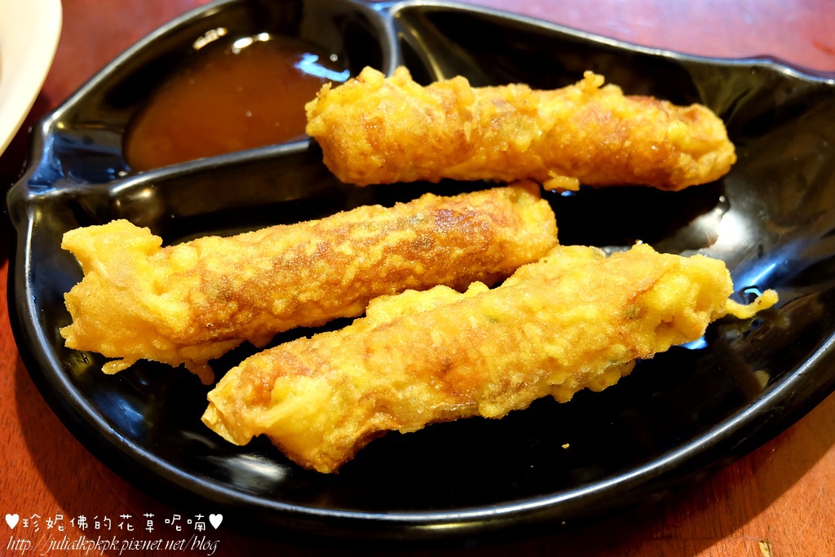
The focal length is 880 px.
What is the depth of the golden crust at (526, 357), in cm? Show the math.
Edges: (207, 426), (728, 268)
True size ~ 12.6 cm
Size in pixels = sqrt((728 - 207)**2 + (426 - 268)**2) = 544 px
Distance from the camera = focal length * true size / size in pixels = 880 * 12.6 / 544 = 20.4 cm
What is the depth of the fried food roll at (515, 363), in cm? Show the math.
Edges: (208, 428), (729, 273)
True size ~ 12.6 cm
Size in pixels = sqrt((729 - 208)**2 + (428 - 273)**2) = 544 px
Distance from the camera = focal length * true size / size in pixels = 880 * 12.6 / 544 = 20.4 cm
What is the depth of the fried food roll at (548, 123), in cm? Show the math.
Edges: (305, 128), (728, 134)
True size ~ 12.4 cm
Size in pixels = sqrt((728 - 305)**2 + (134 - 128)**2) = 423 px
Distance from the camera = focal length * true size / size in pixels = 880 * 12.4 / 423 = 25.8 cm
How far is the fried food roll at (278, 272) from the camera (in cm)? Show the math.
Edges: (65, 294), (550, 250)
True size ~ 12.4 cm
Size in pixels = sqrt((550 - 65)**2 + (294 - 250)**2) = 487 px
Distance from the camera = focal length * true size / size in pixels = 880 * 12.4 / 487 = 22.4 cm
